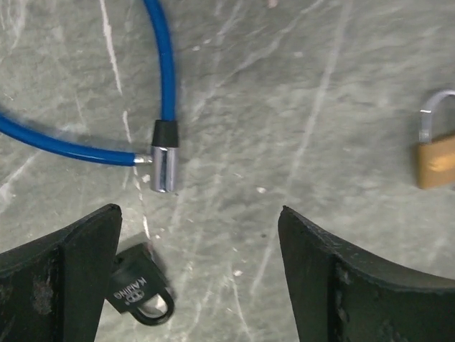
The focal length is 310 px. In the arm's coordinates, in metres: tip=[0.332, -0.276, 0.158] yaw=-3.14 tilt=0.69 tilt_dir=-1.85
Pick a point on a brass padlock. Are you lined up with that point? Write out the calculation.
Brass padlock: pixel (442, 154)
Going straight down, the gripper lands at: (172, 162)
Gap right in the picture: about 0.280 m
Gap up in the picture: about 0.003 m
Picture right, in the arm's axes = (cos(yaw), sin(yaw)) = (cos(-3.14), sin(-3.14)) = (-1.000, -0.002)
Picture up, in the arm's axes = (-sin(yaw), cos(yaw)) = (0.002, -1.000)
Move = gap right * picture right + gap up * picture up = 0.280 * (-1.000, -0.002) + 0.003 * (0.002, -1.000) = (-0.280, -0.004) m
Goal = tip + move = (0.332, -0.276) + (-0.280, -0.004) = (0.052, -0.280) m
Length of the move = sqrt((-0.280)^2 + (-0.004)^2) = 0.280 m
Lined up (within 0.02 m)? 0.280 >= 0.02, so no
